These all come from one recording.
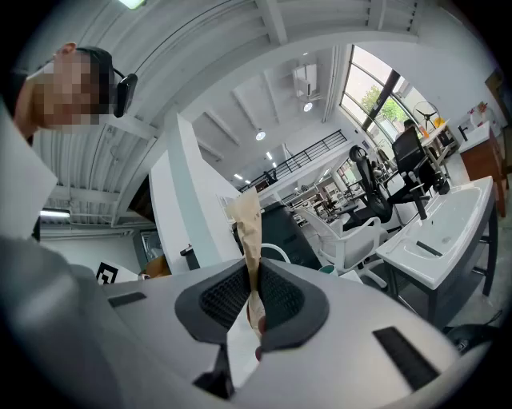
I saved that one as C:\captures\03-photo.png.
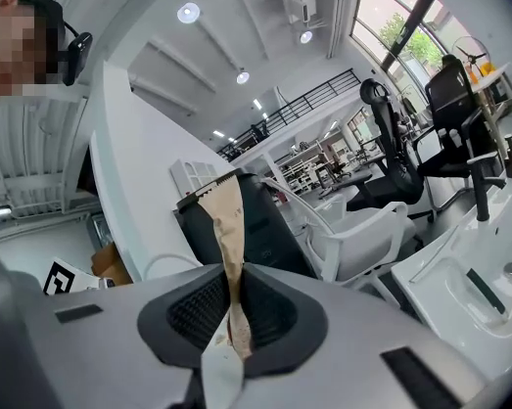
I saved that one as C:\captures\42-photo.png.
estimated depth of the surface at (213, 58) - 3.19 metres
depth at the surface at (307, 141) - 5.46 metres
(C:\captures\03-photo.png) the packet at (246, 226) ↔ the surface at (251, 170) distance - 6.57 metres
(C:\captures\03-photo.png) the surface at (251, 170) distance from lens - 6.45 metres
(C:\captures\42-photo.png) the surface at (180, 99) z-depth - 4.03 metres
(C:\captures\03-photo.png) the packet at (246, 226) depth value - 0.10 metres
